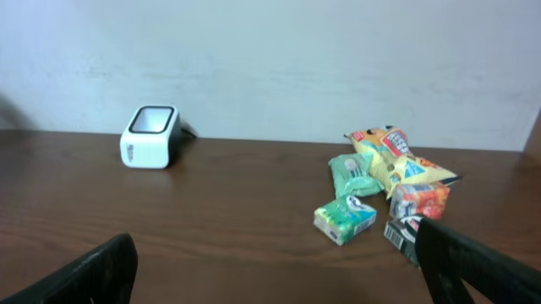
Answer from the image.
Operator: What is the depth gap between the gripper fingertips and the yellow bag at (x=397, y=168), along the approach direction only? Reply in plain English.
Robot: Along where the gripper points, the separation between its tips and the yellow bag at (x=397, y=168) is 31.8 centimeters.
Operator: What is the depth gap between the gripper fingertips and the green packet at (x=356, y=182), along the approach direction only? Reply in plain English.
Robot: Along where the gripper points, the separation between its tips and the green packet at (x=356, y=182) is 29.9 centimeters.
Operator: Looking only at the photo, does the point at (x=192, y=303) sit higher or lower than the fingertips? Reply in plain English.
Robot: In the photo, the point at (x=192, y=303) appears lower than the fingertips.
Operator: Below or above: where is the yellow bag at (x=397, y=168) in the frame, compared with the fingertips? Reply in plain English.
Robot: In the frame, the yellow bag at (x=397, y=168) is above the fingertips.
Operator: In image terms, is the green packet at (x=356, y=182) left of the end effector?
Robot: No.
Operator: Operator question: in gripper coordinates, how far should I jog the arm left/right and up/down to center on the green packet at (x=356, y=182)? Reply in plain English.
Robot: Aligning the claw with the green packet at (x=356, y=182) in the tool frame takes 13.6 centimeters right and 15.3 centimeters down.
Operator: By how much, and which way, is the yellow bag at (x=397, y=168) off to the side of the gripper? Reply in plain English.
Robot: Lining my fingers up with the yellow bag at (x=397, y=168) takes a sideways move of 20.6 centimeters right.
